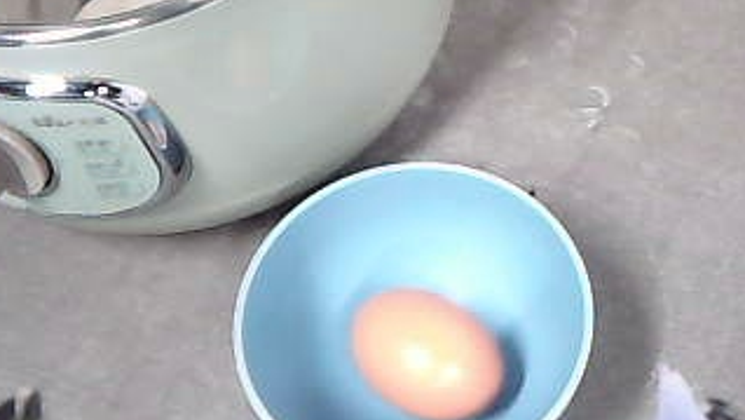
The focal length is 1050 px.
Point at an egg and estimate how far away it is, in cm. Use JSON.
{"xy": [425, 353], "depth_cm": 36.5}
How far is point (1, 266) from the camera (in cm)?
45.7
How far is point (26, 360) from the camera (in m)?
0.429
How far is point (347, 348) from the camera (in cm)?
39.4
